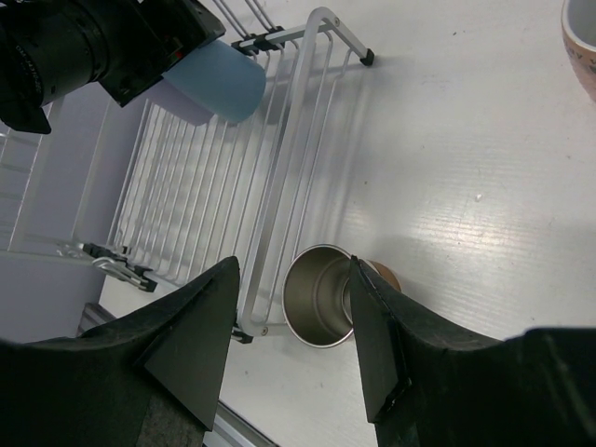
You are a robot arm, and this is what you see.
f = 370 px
Does the gripper lie to the left of the light blue cup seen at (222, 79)?

No.

The salmon-pink mug: which way does the light blue cup have to move to get there, right or left?

Right.

Quick one: is the salmon-pink mug closer to the lens than the light blue cup, or farther?

Closer.

